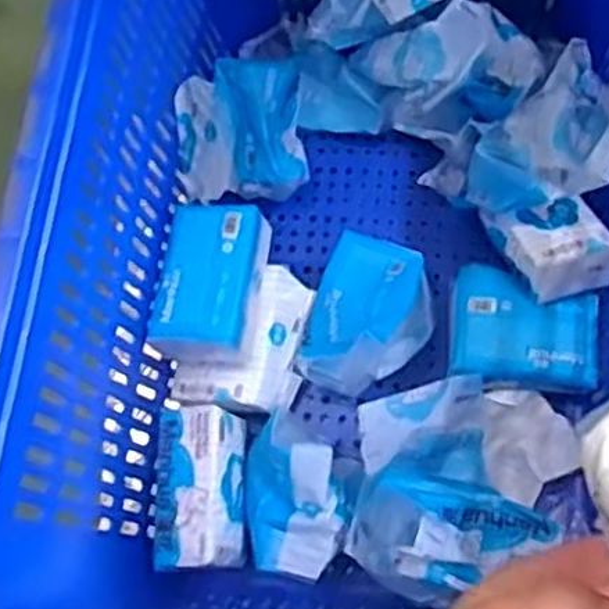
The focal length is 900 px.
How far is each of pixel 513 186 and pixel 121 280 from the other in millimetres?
338

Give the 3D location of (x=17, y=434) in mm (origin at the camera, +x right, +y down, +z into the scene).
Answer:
(-177, 80, 583)

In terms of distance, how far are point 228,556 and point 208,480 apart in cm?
6.5

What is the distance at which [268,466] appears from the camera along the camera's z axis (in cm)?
80.9

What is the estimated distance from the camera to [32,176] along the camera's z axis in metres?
0.597

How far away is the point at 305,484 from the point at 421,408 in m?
0.117

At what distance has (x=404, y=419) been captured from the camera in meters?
0.743

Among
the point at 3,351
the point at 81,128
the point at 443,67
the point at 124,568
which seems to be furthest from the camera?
the point at 443,67

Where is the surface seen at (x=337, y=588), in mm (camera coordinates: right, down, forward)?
(31, 249, 813)

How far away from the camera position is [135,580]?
75.5 cm

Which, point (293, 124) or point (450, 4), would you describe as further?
point (293, 124)

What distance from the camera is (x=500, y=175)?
0.763m

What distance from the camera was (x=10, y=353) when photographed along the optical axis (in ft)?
1.897

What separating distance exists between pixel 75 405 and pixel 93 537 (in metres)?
0.107

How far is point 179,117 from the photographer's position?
83.0 cm

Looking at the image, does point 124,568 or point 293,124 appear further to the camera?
point 293,124

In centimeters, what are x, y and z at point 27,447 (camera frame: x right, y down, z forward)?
(-17.6, 9.0, 60.1)

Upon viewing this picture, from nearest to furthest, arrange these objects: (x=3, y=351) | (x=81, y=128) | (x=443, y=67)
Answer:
(x=3, y=351)
(x=81, y=128)
(x=443, y=67)

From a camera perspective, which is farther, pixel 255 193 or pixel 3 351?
pixel 255 193

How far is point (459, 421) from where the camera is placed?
2.601ft

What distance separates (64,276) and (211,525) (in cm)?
25.5

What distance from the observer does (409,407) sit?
29.10 inches

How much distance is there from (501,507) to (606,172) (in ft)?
0.958
